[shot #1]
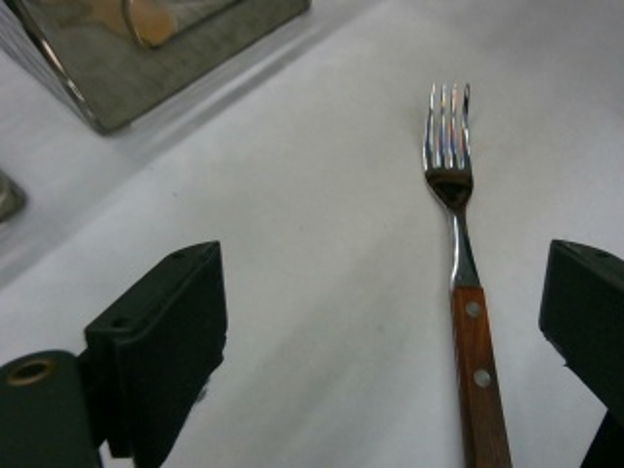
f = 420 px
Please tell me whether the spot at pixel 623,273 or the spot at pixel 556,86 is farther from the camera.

The spot at pixel 556,86, I'd say.

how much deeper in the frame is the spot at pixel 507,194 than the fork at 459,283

Something like 2.8 cm.

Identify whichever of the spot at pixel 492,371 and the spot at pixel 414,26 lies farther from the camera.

The spot at pixel 414,26.

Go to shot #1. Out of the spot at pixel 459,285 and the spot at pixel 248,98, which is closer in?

The spot at pixel 459,285, it seems.

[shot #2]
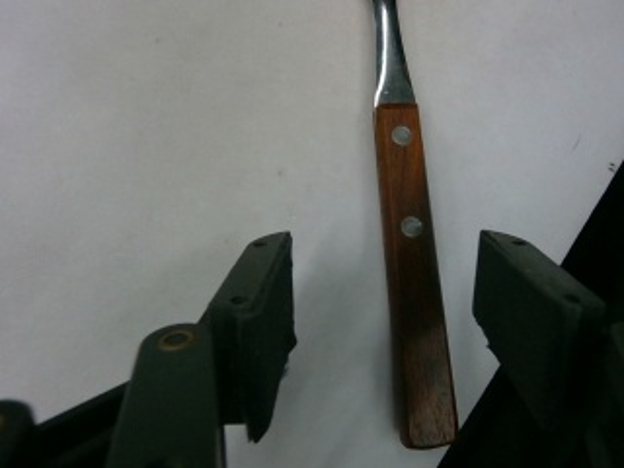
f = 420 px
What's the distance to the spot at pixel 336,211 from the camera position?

Roughly 13.0 cm from the viewpoint.

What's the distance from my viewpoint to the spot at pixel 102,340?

12.7 cm or so.

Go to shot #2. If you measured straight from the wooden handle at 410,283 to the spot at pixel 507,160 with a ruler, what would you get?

They're about 5.3 cm apart.

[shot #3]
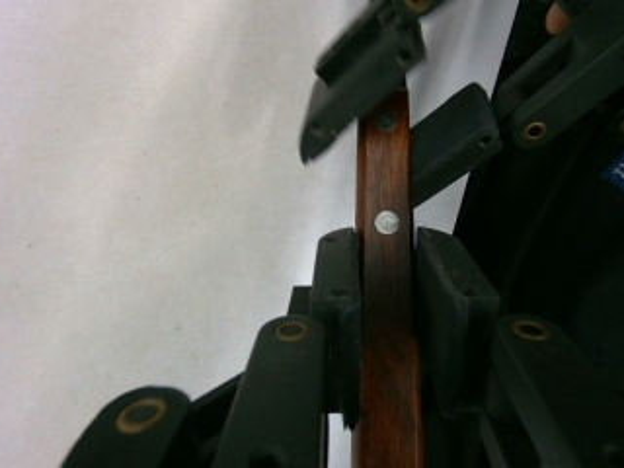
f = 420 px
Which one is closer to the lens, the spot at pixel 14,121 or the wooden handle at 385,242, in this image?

The wooden handle at 385,242.

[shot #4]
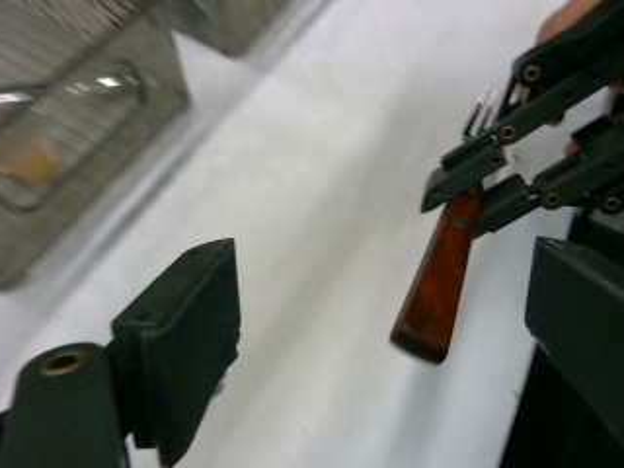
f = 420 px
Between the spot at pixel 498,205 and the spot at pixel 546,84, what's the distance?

Somewhere around 4.9 cm.

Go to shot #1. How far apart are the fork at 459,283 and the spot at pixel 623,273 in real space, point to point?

I'd say 10.0 cm.

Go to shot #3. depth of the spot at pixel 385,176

That's 9.0 cm.

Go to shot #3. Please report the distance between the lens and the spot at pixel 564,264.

Its depth is about 20.8 cm.

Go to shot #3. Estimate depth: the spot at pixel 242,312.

Its depth is about 15.8 cm.

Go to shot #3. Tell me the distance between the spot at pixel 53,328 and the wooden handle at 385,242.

About 12.6 cm.

